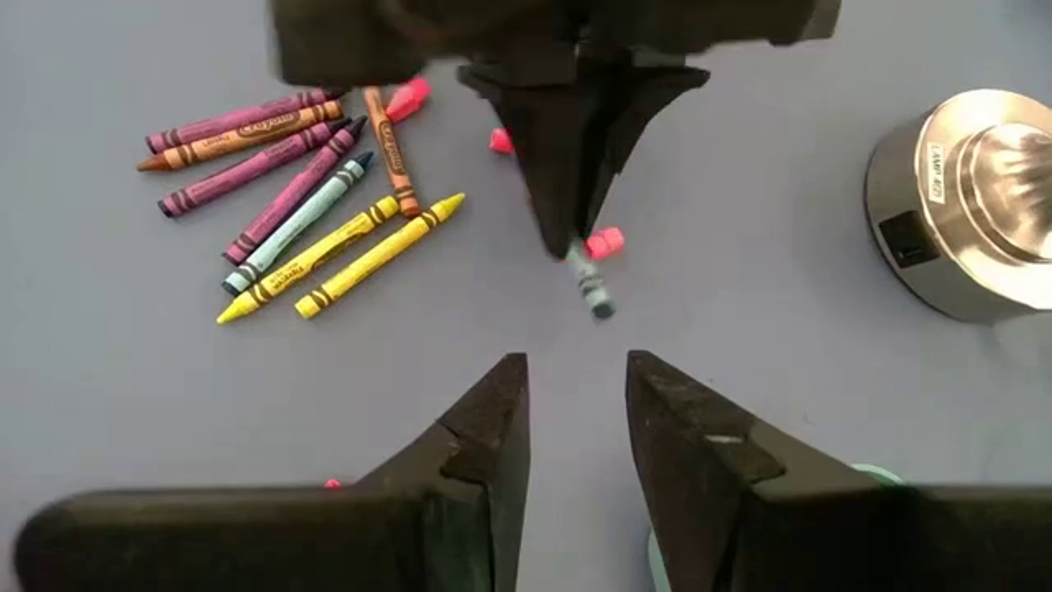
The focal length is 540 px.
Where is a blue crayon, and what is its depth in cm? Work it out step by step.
Location: (319, 203)
Endpoints: (228, 291), (371, 152)
Apparent size = sqrt((371 - 228)^2 + (291 - 152)^2) = 199 px
Actual size ≈ 8.9 cm
Distance from the camera = focal length * actual size / apparent size = 540 * 8.9 / 199 = 24.2 cm
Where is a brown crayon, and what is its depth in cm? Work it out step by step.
Location: (286, 124)
Endpoints: (140, 169), (340, 108)
Apparent size = sqrt((340 - 140)^2 + (169 - 108)^2) = 209 px
Actual size ≈ 9.1 cm
Distance from the camera = focal length * actual size / apparent size = 540 * 9.1 / 209 = 23.5 cm
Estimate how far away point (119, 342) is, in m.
0.22
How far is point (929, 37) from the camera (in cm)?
34.6
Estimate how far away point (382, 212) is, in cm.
24.6
